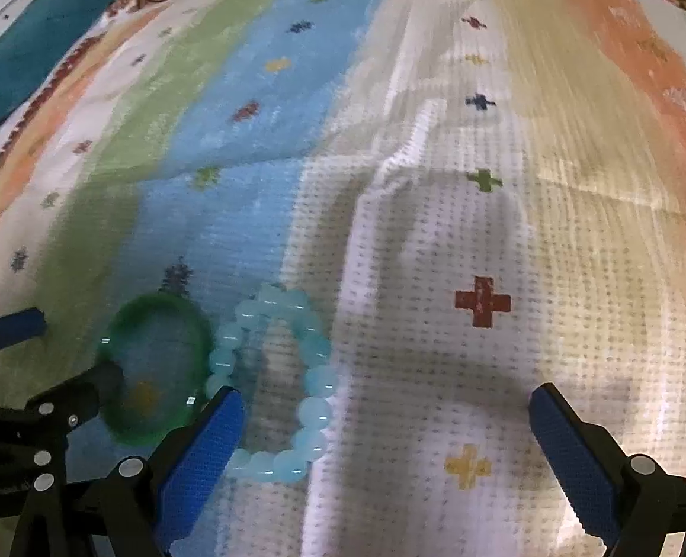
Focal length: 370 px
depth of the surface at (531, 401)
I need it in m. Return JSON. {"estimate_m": 0.102}
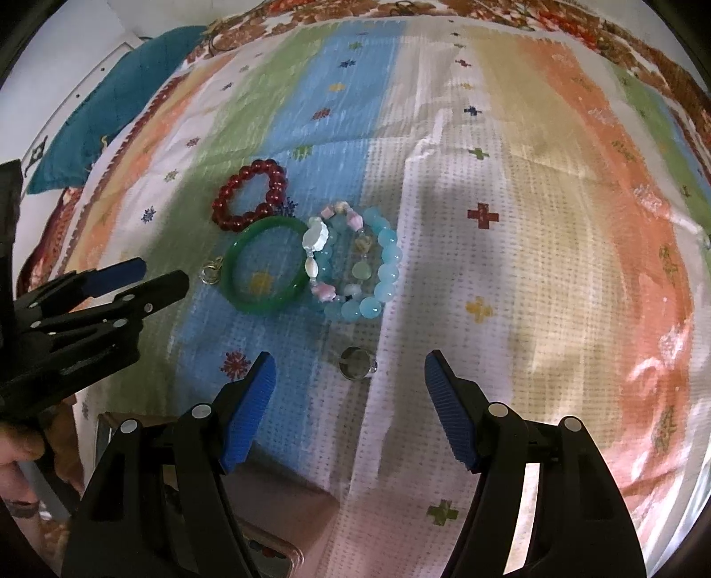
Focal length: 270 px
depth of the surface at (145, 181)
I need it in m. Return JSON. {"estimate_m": 0.264}
